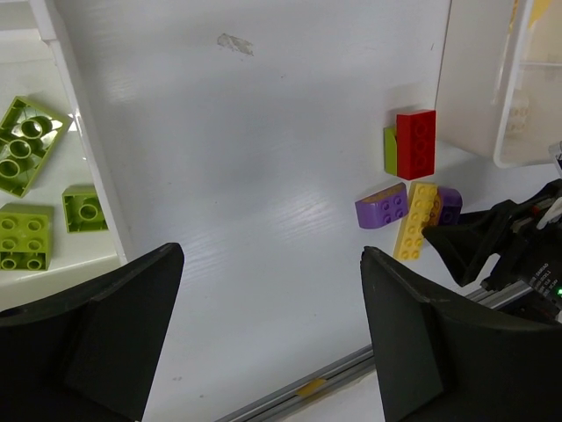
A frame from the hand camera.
The distance separating the lime green brick seen at <26, 233> from the fingertips is 21.3 centimetres.
The horizontal offset in the image from the tool tip to the long yellow studded brick seen at <422, 193> is 16.6 centimetres right.
For the fingertips to be even with the long yellow studded brick seen at <422, 193>, the arm must advance 18.7 centimetres.
